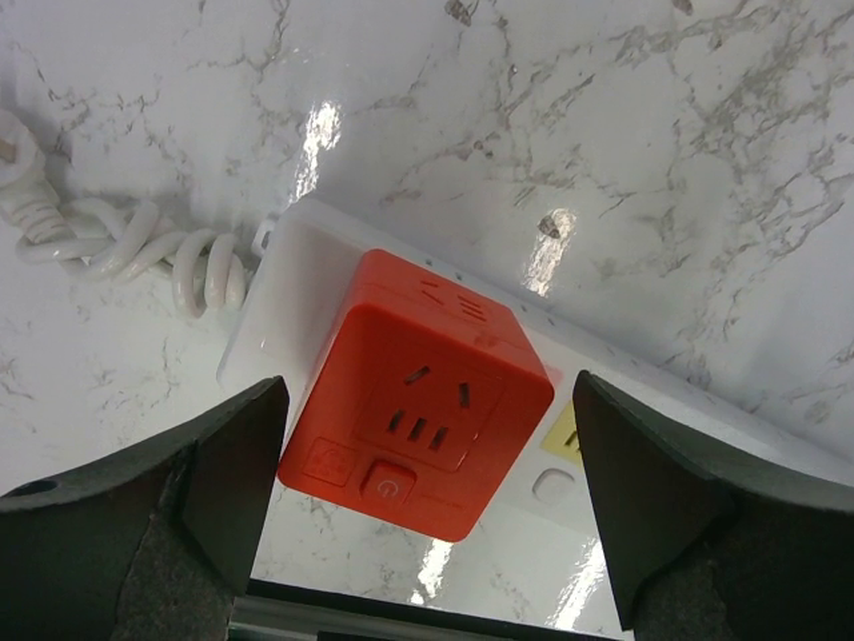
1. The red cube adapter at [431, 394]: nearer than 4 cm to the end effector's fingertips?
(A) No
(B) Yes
B
